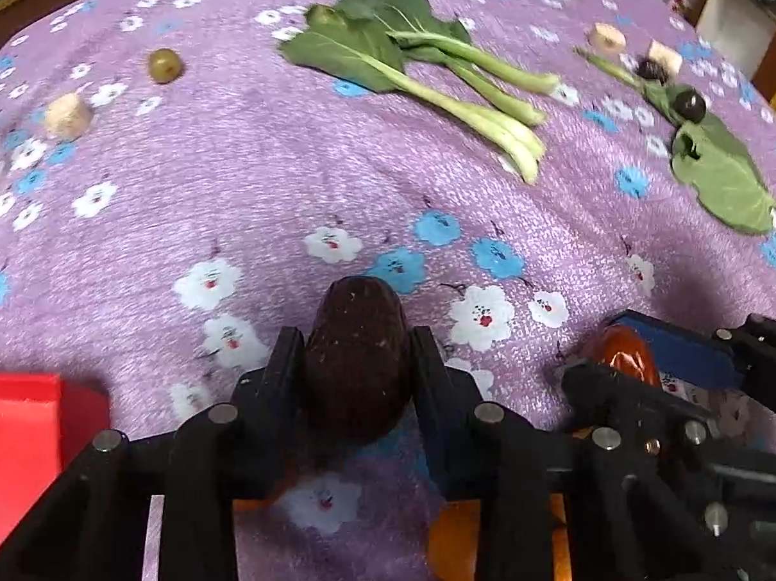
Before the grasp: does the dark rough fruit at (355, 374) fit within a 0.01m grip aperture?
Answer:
no
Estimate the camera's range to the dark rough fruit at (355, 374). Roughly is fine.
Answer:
0.10m
